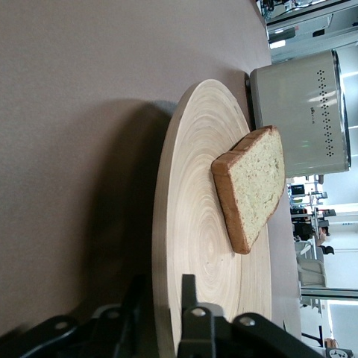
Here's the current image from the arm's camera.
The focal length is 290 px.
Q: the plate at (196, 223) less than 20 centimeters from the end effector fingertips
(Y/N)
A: Y
